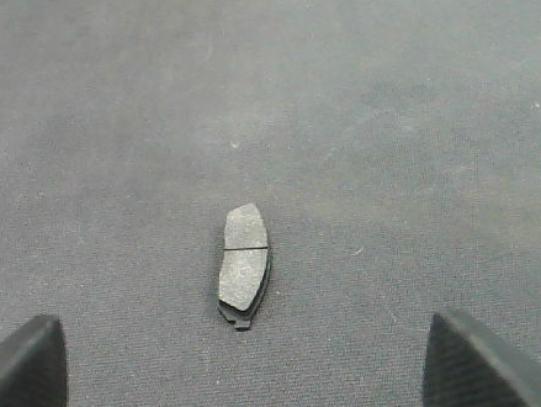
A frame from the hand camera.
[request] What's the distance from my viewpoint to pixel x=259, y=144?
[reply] 550 millimeters
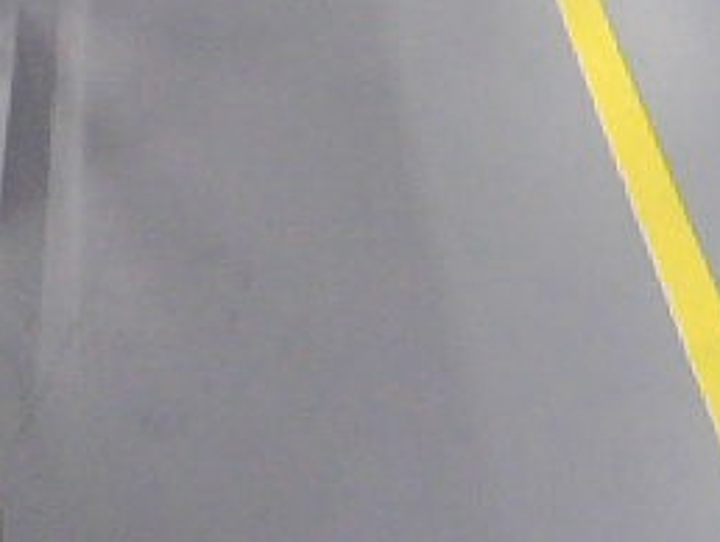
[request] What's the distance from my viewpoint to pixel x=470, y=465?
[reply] 1258 millimeters
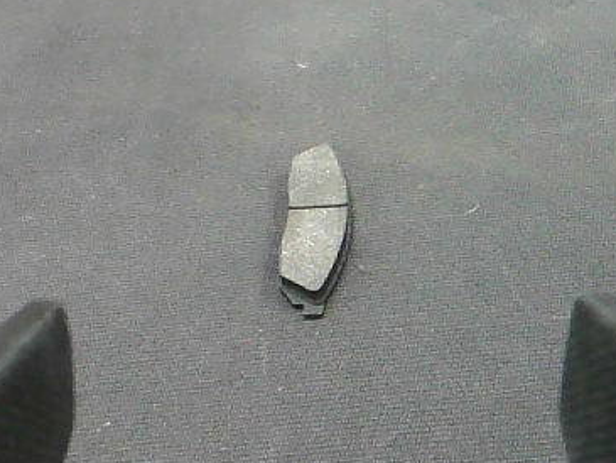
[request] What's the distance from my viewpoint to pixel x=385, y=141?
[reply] 489 millimeters
